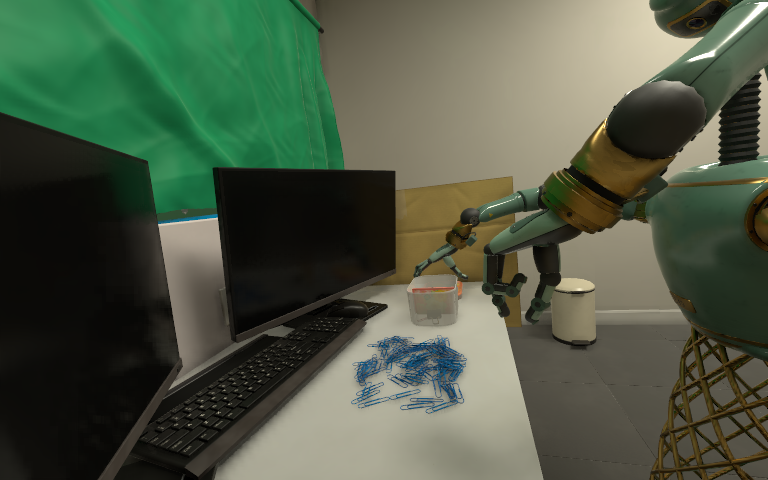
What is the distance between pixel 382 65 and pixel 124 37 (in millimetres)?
2034

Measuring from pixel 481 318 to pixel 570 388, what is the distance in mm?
1269

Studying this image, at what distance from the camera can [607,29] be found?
198.4cm

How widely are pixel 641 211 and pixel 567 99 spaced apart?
176.3 centimetres

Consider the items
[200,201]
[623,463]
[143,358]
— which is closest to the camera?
[143,358]

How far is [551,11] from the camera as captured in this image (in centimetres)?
204.6

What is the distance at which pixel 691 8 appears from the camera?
472 mm

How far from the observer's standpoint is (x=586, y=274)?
2.22 meters

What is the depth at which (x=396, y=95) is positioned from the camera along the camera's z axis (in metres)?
2.38

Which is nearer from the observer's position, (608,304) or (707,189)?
(707,189)

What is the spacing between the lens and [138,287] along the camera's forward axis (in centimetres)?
39.5

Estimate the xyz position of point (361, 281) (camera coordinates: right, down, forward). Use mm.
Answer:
(-62, 115, 887)

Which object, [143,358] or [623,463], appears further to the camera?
[623,463]

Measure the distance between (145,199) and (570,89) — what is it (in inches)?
95.84

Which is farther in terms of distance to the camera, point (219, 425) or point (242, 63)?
point (242, 63)

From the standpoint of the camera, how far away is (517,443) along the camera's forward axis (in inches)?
14.11

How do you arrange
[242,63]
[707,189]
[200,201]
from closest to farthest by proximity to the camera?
[707,189]
[200,201]
[242,63]

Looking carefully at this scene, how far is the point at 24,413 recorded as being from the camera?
8.47 inches

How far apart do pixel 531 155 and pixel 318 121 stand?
5.013ft

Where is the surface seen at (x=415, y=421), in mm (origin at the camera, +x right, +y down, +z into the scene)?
(41, 234, 412)

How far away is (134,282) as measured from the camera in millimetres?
386

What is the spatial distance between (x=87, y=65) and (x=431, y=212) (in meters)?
0.83

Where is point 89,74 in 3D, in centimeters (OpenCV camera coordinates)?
(-52.3, -29.4, 56.8)
